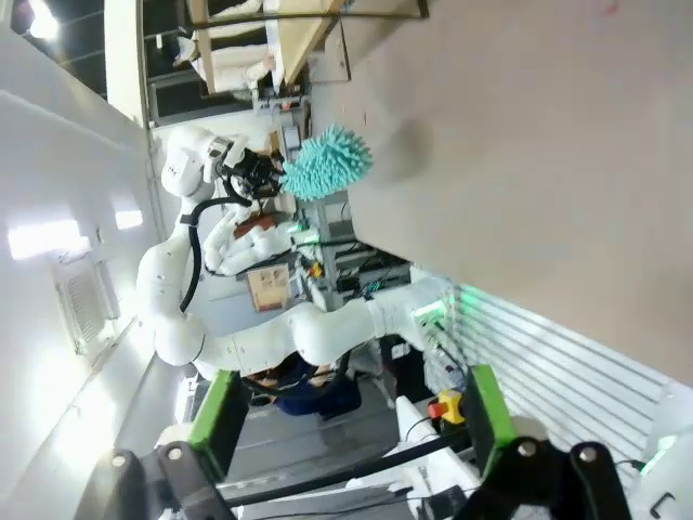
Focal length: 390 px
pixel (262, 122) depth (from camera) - 5.617 m
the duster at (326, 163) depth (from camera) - 0.625 m
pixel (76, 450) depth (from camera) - 1.692 m
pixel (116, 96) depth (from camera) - 4.316 m
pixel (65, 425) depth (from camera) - 1.690 m
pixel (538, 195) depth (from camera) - 0.401 m
